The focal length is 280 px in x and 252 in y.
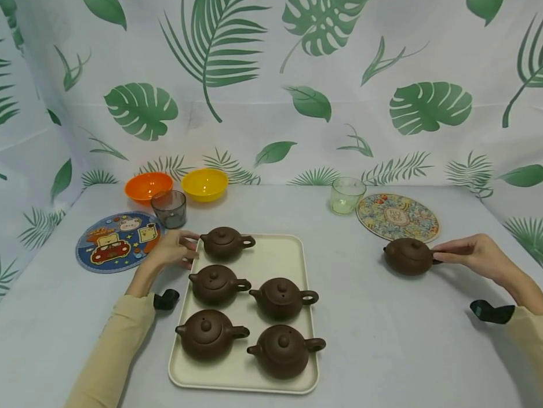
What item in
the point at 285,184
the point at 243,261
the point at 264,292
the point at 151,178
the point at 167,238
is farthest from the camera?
the point at 285,184

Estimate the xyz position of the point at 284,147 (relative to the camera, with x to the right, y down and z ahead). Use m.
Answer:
(0.028, -0.146, 0.652)

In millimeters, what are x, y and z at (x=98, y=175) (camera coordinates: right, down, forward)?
(-457, -84, 704)

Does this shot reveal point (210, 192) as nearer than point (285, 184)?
Yes

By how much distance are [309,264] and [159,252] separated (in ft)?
0.916

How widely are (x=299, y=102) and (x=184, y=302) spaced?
1.528ft

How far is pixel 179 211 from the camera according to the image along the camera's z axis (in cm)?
57.7

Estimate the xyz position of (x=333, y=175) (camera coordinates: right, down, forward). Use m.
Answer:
(0.156, -0.080, 0.733)

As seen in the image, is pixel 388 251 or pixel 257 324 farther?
pixel 388 251

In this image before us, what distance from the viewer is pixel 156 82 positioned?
0.529 metres

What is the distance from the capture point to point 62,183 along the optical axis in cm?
59.2

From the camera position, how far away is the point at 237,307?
483 millimetres

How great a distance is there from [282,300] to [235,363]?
121 mm

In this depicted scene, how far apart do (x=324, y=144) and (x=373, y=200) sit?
201 mm

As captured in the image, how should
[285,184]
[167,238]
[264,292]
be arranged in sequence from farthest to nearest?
[285,184], [167,238], [264,292]

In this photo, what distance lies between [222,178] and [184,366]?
17.09 inches

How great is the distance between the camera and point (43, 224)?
550 millimetres

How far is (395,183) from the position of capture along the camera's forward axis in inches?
30.09

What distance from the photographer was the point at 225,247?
0.535m

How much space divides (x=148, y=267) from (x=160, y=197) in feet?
0.743

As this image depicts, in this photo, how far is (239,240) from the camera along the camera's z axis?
0.539 metres

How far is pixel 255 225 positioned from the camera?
0.627 meters

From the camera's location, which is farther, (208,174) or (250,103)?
(208,174)
